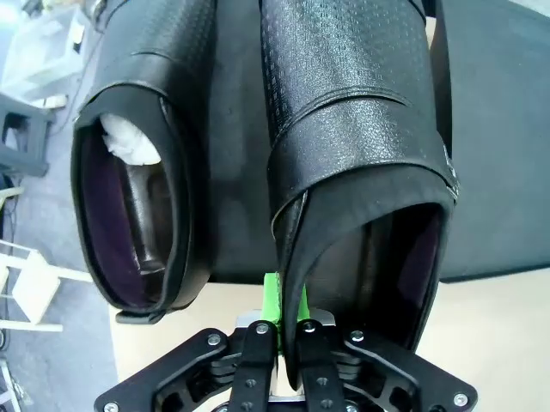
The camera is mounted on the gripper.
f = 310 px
<question>Check the photo: how much farther is pixel <216, 226> than pixel <178, 239> in cm? Roughly is fine.</question>
<answer>8 centimeters</answer>
<question>What's the camera depth reading for pixel <417, 142> in cm? Roughly is fine.</question>
<answer>9 centimeters</answer>
<question>Need the closer of pixel <103, 311> and pixel <339, 112> to the camera.</question>
<answer>pixel <339, 112></answer>
<question>Depth of pixel <250, 301> from the viewer in cm? Roughly is fine.</question>
<answer>30 centimeters</answer>
<question>What distance separates pixel <63, 102> from the camera in cm? Roughly is fine.</question>
<answer>122 centimeters</answer>
<question>how far between pixel <417, 142> and pixel <250, 301>
Give it in cm. Roughly is fine.</question>
<answer>25 centimeters</answer>
